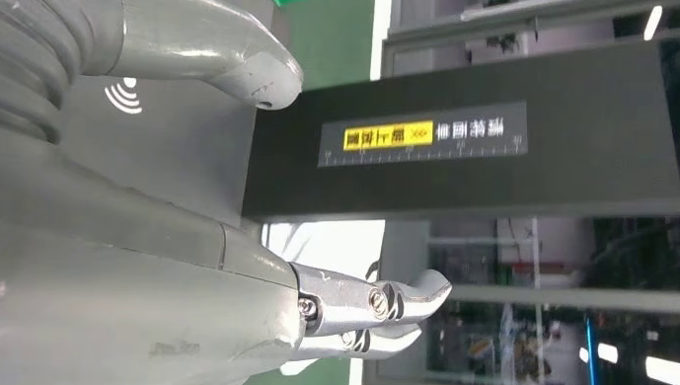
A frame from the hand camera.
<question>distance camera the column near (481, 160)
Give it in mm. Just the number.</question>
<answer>334</answer>
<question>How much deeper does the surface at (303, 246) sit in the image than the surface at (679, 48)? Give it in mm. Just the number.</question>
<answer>151</answer>
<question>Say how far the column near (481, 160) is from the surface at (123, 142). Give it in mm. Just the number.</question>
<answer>267</answer>
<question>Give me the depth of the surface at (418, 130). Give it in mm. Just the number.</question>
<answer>364</answer>
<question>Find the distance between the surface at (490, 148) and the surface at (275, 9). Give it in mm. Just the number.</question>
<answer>311</answer>
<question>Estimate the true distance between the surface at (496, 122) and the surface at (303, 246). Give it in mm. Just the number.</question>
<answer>227</answer>
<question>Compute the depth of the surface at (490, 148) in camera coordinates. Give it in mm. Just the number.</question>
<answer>334</answer>
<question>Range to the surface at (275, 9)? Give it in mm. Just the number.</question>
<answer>498</answer>
